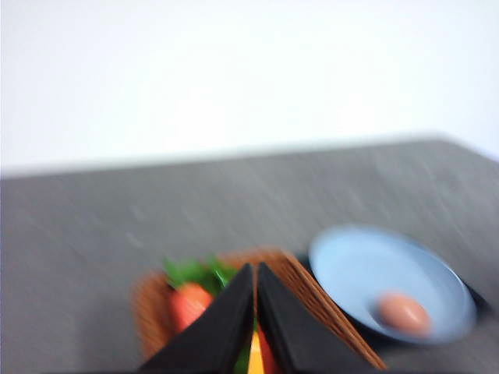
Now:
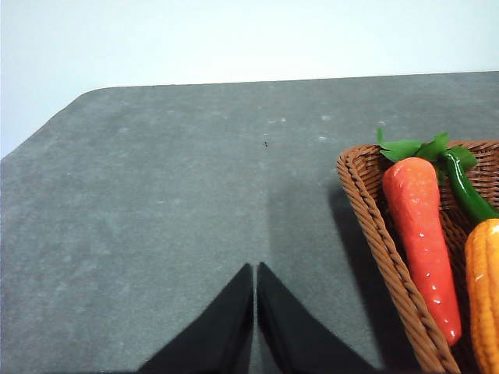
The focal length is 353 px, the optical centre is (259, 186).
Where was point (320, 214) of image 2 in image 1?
[125, 333]
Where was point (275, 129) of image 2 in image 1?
[88, 234]
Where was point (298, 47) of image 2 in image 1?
[112, 140]
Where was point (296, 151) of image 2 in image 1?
[108, 260]
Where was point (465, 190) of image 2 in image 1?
hidden
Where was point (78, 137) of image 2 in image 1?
out of view
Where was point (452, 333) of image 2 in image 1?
out of view
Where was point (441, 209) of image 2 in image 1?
hidden
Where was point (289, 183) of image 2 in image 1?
[98, 301]
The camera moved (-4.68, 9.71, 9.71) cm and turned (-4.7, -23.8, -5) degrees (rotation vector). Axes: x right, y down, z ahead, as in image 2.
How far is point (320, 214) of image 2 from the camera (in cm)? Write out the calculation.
In image 1: (125, 333)
Lens distortion: small
Corrected for the turn = (125, 333) rotated by (4.7, 23.8, 5) degrees = (269, 286)
Parallax in y = 286 - 214 = 72 px
Pixels from centre = 286 - 186 = 100 px
Depth = (focal length · move down - pixels from centre · move ahead) / parallax = (353 · 9.71 - 100 · 9.71) / 72 = (3427.63 - 971) / 72 = 2456.63 / 72 = 34.1 cm
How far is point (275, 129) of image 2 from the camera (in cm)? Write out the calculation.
In image 1: (88, 234)
Lens distortion: small
Corrected for the turn = (88, 234) rotated by (4.7, 23.8, 5) degrees = (245, 194)
Parallax in y = 194 - 129 = 65 px
Pixels from centre = 194 - 186 = 8 px
Depth = (focal length · move down - pixels from centre · move ahead) / parallax = (353 · 9.71 - 8 · 9.71) / 65 = (3427.63 - 77.68) / 65 = 3349.95 / 65 = 51.5 cm
